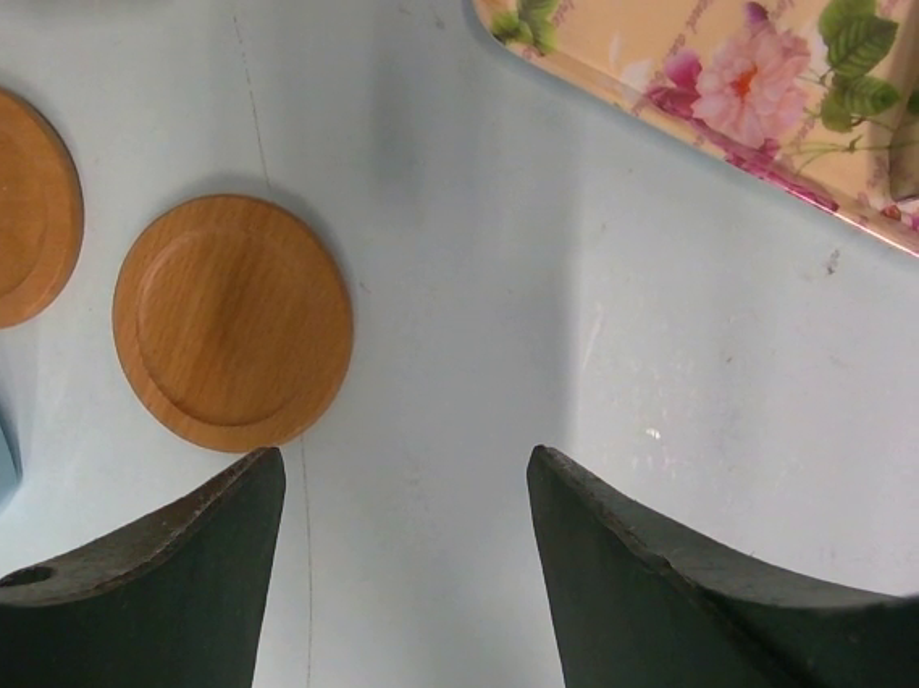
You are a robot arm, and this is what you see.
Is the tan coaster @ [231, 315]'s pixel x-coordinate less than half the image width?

Yes

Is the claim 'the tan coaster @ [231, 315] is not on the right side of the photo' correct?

Yes

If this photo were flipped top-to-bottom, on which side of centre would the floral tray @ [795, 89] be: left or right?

Right

